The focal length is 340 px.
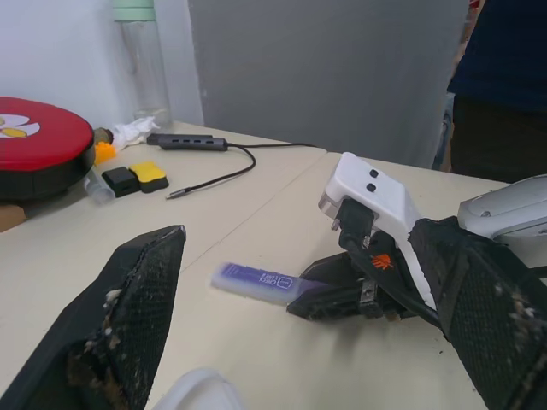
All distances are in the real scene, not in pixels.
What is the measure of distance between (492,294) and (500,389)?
0.72 inches

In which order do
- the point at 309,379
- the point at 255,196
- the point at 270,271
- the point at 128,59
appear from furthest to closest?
the point at 128,59 → the point at 255,196 → the point at 270,271 → the point at 309,379

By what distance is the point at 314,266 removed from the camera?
29.6cm

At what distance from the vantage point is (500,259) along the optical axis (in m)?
0.070

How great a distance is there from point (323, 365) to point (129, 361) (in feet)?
0.657

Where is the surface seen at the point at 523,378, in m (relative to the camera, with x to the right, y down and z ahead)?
(0.045, 0.031, 0.060)

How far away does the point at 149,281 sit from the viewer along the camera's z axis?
0.237 ft

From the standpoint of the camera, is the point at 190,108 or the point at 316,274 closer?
the point at 316,274

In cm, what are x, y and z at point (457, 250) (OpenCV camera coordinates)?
(4.3, 1.0, 7.8)

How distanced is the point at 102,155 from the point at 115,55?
22.0 centimetres

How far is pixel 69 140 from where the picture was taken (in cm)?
45.8

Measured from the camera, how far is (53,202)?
478mm

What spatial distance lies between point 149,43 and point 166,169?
10.12 inches

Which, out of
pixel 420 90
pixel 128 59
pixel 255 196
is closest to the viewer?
pixel 255 196

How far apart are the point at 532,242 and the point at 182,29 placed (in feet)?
2.808

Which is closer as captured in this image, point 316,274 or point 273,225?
point 316,274

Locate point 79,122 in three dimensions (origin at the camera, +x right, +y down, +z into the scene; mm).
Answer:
(-290, -128, 506)

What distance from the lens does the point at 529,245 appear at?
17.1 cm

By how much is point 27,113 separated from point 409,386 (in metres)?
0.577

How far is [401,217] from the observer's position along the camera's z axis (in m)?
0.187

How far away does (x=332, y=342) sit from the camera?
9.90 inches

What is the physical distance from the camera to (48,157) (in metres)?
0.414

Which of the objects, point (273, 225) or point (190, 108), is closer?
point (273, 225)
